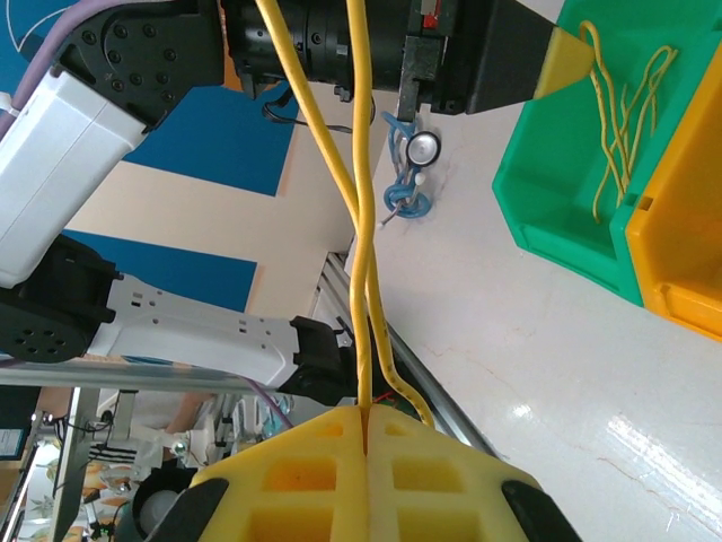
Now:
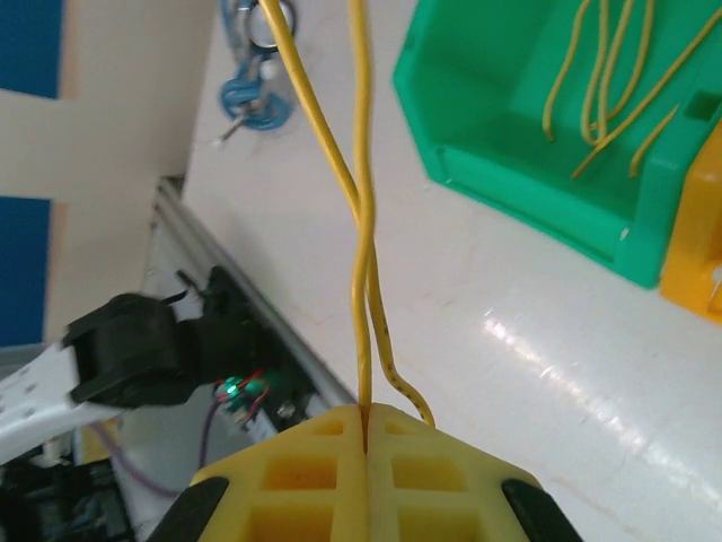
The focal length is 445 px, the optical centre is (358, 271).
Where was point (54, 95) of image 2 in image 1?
[274, 194]
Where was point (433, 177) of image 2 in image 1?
[520, 245]
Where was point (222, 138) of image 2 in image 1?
[383, 222]
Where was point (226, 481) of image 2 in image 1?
on the gripper
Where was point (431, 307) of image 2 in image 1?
[520, 337]
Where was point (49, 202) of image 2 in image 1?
[255, 264]
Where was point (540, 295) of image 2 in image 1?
[593, 324]
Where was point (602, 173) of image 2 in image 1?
hidden
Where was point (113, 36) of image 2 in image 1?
[315, 156]
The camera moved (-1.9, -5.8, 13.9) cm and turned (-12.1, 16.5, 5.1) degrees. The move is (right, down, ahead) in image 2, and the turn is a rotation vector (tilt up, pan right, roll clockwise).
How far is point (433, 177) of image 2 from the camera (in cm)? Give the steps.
In image 1: (520, 245)
Lens distortion: small
Without the rotation = (520, 245) rotated by (12.1, -16.5, -5.1) degrees = (381, 143)
Parallax in x = 381 − 433 = -52 px
Pixels from centre = 381 − 358 = 23 px
Depth = (focal length × move right − pixels from centre × move ahead) / parallax = (445 × (-1.9) − 23 × 13.9) / (-52) = (-845.5 − 319.7) / (-52) = -1165.2 / (-52) = 22.4 cm
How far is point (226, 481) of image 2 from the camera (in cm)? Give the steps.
In image 1: it moves with the camera, so can't triangulate
Estimated depth ≈ 6.3 cm
